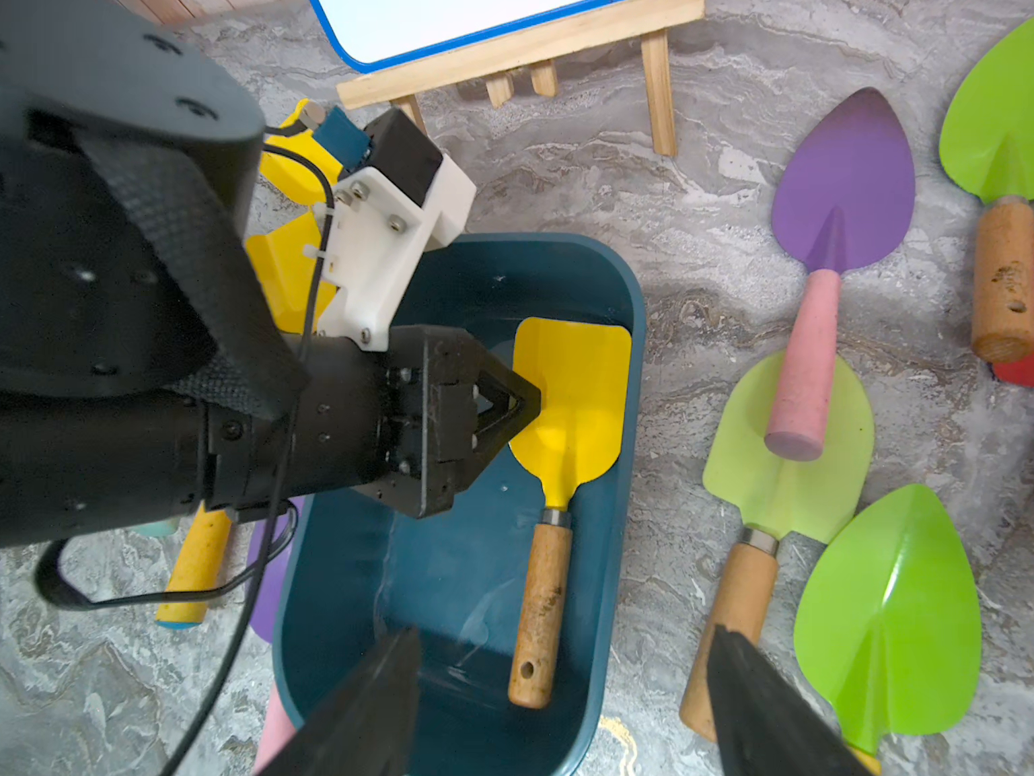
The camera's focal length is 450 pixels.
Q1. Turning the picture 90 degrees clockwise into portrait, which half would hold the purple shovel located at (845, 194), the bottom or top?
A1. Bottom.

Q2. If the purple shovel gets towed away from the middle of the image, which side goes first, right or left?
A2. Right.

